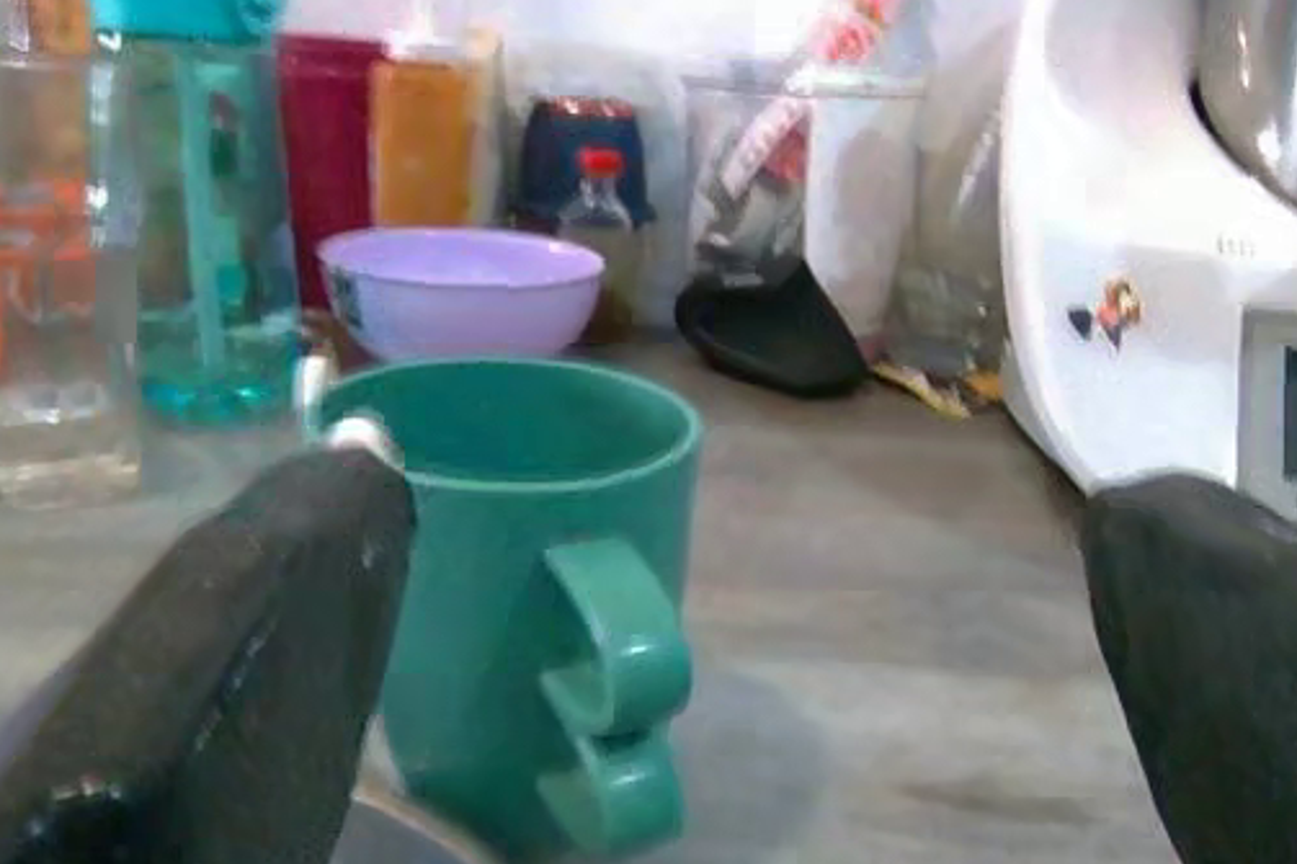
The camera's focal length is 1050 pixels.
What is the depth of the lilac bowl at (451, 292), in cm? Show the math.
Real span: about 12.3 cm
Edge pixels: (331, 292), (596, 292)
Span in pixels = 596 - 331 = 265 px
Distance from the camera = focal length * real span / span in pixels = 1050 * 12.3 / 265 = 48.7 cm
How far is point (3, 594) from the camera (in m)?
0.31
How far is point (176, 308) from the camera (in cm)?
41.0
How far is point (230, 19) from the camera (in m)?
0.40
